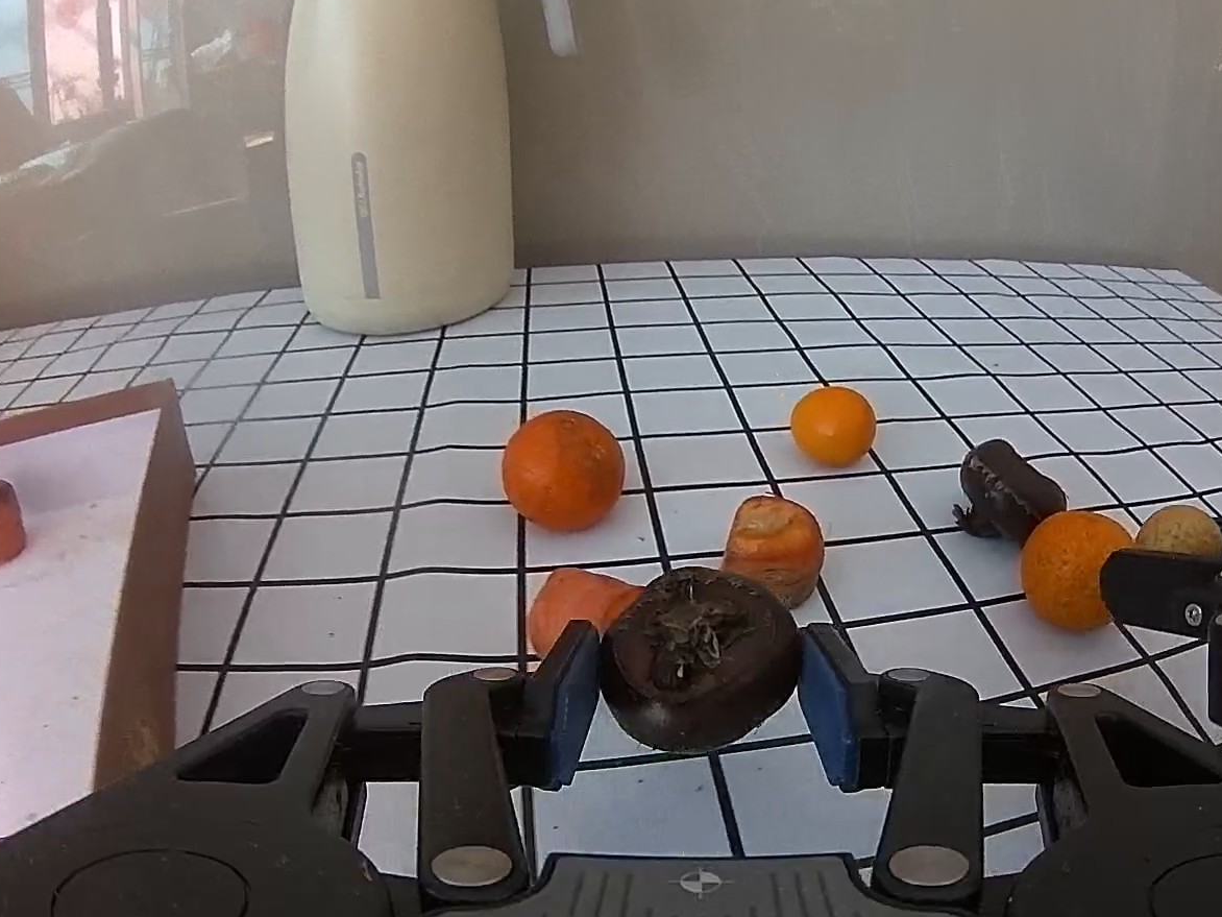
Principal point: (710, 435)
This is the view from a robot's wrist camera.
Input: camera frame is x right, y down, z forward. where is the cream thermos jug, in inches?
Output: (-6.0, -6.8, 13.6)
